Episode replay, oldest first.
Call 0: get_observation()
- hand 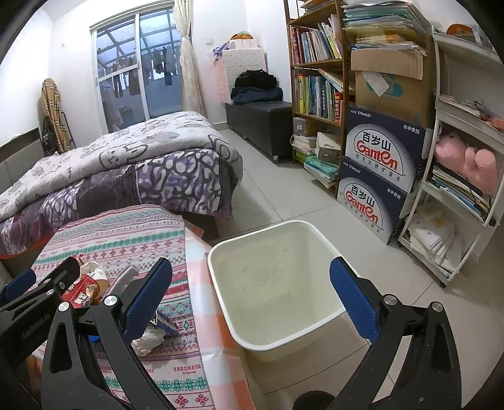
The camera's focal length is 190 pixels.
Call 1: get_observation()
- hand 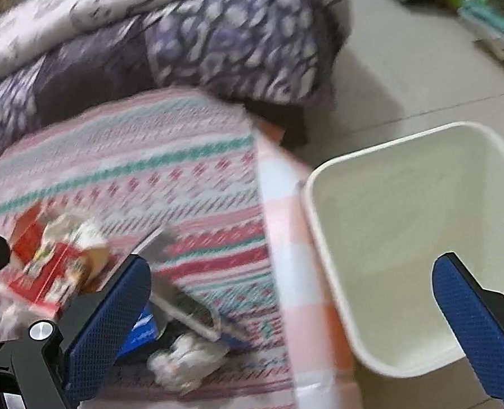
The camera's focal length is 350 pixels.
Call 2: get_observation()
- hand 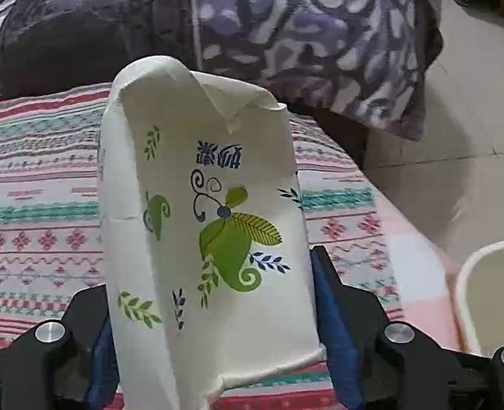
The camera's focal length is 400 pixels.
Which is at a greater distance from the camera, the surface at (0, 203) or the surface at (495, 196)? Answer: The surface at (495, 196)
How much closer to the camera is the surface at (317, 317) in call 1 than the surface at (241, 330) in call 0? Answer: 0.155m
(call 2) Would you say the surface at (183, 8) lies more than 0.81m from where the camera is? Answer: Nope
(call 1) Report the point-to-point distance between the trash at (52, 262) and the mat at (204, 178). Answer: About 0.189m
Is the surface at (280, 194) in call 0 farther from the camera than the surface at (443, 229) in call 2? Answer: Yep
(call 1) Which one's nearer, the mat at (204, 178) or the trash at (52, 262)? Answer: The trash
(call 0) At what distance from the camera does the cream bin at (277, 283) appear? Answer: About 0.480m
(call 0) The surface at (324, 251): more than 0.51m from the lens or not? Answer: Nope
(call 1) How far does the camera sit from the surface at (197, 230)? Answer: About 0.342m
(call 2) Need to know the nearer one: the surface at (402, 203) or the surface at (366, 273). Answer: The surface at (366, 273)
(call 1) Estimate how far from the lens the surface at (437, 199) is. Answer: About 0.389m
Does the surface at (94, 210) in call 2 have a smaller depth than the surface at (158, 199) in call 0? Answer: Yep
